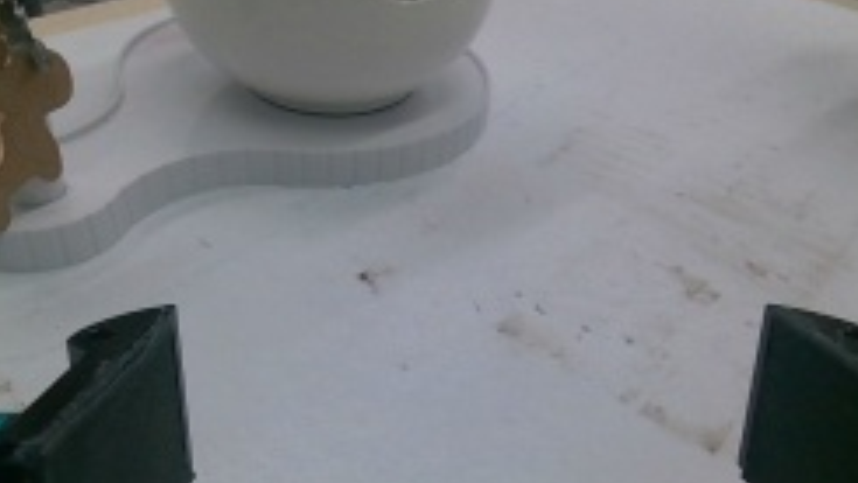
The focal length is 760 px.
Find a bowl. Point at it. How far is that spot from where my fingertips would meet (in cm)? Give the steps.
Where the fingertips would meet: pixel (464, 393), depth ~ 11.4 cm
Bowl: pixel (330, 8), depth ~ 26.3 cm
Ahead = object depth - fingertip depth = 26.3 - 11.4 = 14.9 cm
Right of the fingertips ~ -3.3 cm
Down from the fingertips ~ -12.4 cm
Total distance = sqrt(ahead**2 + right**2 + down**2) = sqrt(14.9**2 + (-3.3)**2 + (-12.4)**2) = 19.7 cm
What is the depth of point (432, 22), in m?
0.28
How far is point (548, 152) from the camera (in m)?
0.34
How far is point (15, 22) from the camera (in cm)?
20.7
